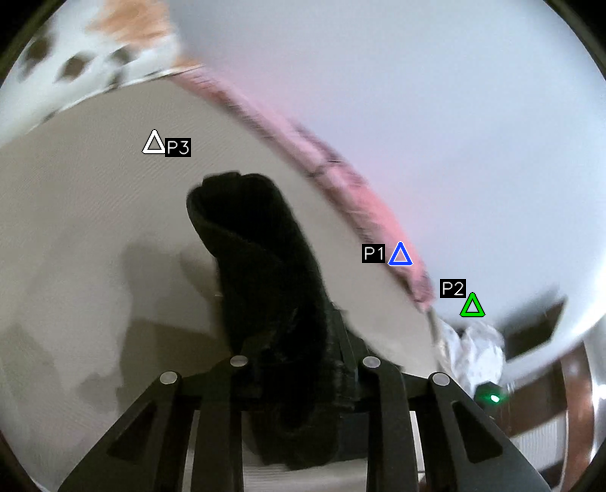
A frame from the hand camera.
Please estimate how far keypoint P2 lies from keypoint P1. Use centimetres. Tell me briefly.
I'd say 85.5cm.
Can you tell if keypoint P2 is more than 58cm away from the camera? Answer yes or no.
yes
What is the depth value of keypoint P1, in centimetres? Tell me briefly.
The depth is 62.9cm.
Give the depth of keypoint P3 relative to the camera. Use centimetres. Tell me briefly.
The camera is 24.1cm from keypoint P3.
